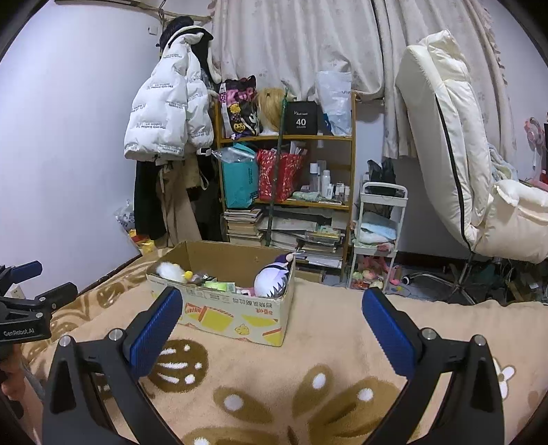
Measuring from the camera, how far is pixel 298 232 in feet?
3.677

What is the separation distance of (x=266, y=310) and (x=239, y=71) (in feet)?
4.301

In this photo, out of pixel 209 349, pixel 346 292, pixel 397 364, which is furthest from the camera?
pixel 346 292

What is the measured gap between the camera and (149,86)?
2.358 ft

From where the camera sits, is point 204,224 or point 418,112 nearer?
point 418,112

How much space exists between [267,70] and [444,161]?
1.027 m

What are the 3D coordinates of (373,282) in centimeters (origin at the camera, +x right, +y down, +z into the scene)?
(50.0, 29.9, 95.8)

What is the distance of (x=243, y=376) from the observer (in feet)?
0.841

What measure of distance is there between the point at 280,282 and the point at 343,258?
2.782 ft

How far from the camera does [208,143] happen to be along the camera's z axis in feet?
3.236

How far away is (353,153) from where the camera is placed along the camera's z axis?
0.860 m

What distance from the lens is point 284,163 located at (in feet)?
3.233

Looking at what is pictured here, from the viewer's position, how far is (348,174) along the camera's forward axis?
3.715ft

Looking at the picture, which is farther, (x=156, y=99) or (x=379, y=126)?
(x=379, y=126)

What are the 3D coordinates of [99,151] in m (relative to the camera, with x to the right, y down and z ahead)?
(-1.014, -0.420, 0.883)

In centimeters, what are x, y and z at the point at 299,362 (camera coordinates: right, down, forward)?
(4.0, 21.8, 28.2)

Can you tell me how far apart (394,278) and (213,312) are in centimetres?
108.6

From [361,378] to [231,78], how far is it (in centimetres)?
143.6

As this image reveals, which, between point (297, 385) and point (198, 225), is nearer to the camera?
point (297, 385)

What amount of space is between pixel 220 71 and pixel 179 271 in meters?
1.262

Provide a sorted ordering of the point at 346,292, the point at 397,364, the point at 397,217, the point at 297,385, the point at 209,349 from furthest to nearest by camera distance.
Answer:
1. the point at 397,217
2. the point at 346,292
3. the point at 209,349
4. the point at 297,385
5. the point at 397,364

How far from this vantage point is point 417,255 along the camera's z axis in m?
1.154

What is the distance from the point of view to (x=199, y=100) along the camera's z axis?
87.7 cm
